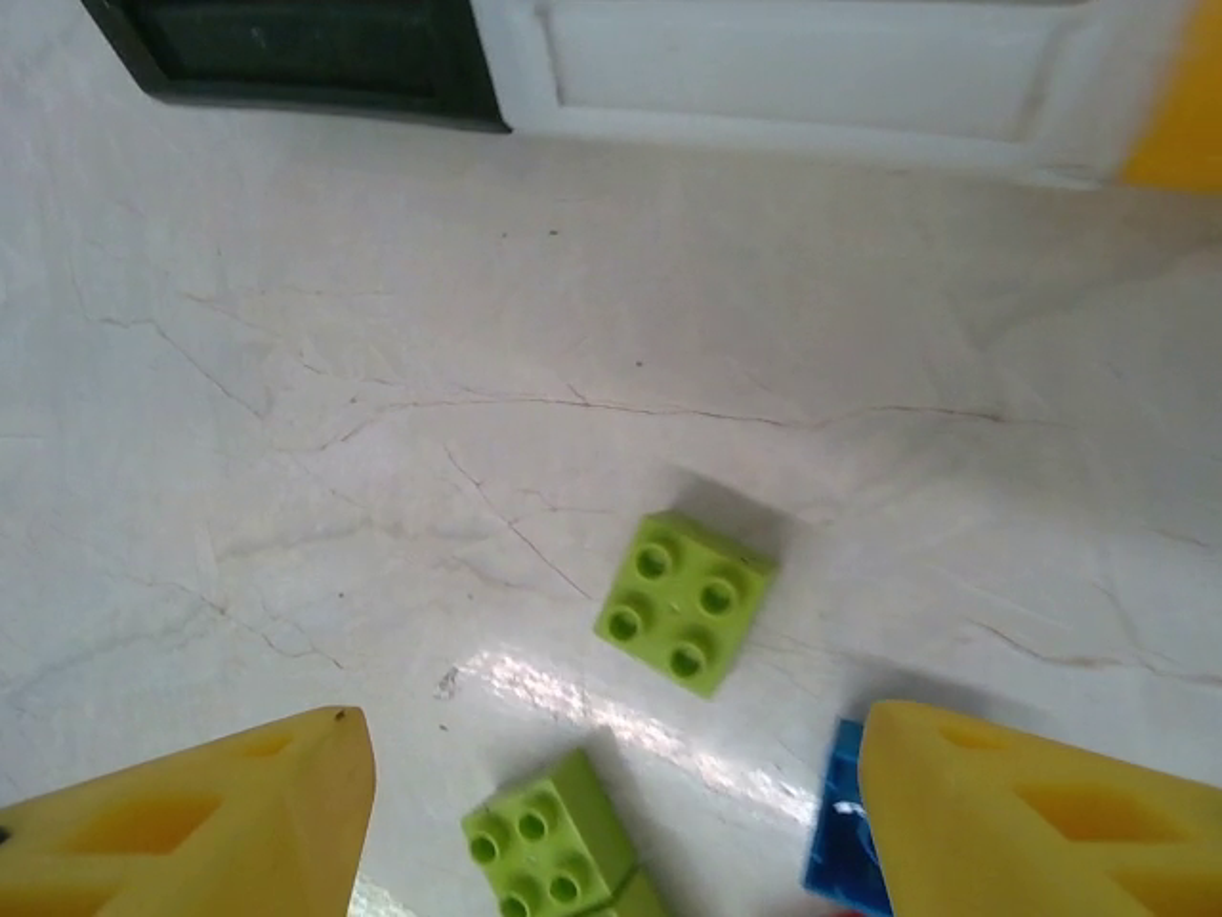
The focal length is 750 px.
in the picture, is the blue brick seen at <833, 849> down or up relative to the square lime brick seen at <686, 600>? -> down
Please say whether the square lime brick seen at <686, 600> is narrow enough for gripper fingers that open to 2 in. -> yes
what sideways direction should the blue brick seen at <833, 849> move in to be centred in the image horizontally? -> left
